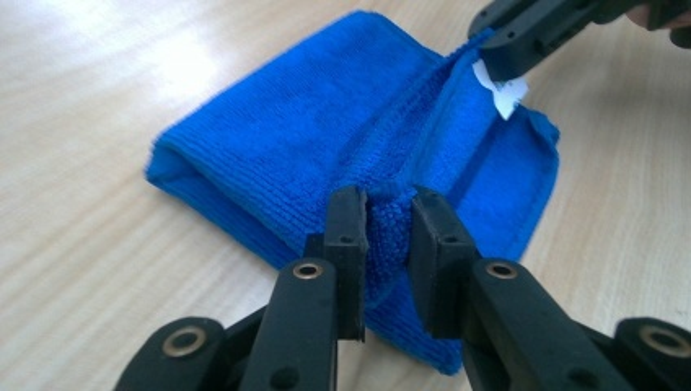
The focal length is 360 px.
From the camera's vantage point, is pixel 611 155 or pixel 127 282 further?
pixel 611 155

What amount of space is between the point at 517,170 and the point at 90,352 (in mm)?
188

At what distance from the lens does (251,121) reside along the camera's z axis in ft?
0.48

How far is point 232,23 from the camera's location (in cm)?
23.5

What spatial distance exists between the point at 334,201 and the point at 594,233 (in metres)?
0.13

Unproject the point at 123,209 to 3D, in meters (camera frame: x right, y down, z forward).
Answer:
(-0.095, 0.006, 0.149)

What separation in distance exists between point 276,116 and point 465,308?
114mm

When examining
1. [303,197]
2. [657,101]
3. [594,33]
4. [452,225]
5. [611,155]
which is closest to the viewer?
[452,225]

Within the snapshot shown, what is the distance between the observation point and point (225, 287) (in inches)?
5.26

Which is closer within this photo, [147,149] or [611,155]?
[147,149]

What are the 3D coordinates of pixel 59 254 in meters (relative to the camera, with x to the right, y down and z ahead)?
(-0.111, 0.023, 0.136)

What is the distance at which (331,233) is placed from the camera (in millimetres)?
79

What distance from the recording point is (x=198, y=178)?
0.472 feet

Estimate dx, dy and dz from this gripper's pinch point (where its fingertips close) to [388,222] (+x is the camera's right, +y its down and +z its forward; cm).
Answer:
(0.2, 0.0, -1.9)

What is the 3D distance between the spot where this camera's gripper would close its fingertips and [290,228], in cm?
2.8

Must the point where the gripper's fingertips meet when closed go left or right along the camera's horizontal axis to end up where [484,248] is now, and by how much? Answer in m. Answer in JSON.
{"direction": "right", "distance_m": 0.046}

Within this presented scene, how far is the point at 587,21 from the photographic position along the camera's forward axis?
0.448ft

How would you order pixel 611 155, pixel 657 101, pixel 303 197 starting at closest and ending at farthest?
pixel 303 197, pixel 611 155, pixel 657 101

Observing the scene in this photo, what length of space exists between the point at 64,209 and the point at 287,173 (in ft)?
0.32

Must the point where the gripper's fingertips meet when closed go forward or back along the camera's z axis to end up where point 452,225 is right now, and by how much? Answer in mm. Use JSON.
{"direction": "back", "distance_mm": 36}

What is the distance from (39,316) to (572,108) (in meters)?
0.28

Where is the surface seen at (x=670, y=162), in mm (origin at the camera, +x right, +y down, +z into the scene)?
(177, -18, 192)

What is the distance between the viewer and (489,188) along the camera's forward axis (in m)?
0.16

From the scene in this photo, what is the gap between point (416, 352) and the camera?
11.2 centimetres

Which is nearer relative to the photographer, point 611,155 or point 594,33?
point 611,155

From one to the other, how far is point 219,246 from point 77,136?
0.319 feet

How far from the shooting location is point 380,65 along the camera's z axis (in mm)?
186
